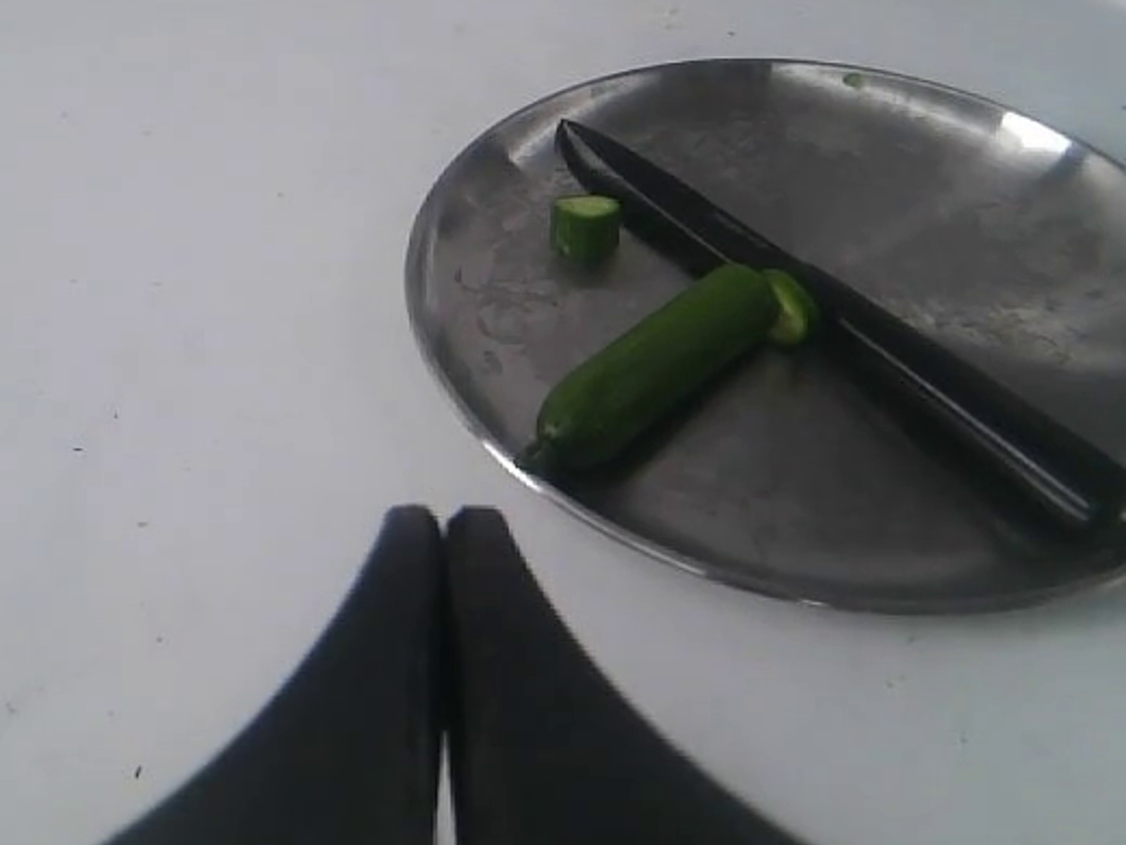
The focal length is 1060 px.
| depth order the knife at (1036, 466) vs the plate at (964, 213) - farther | The plate. |
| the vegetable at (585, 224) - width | 0.9 inches. |
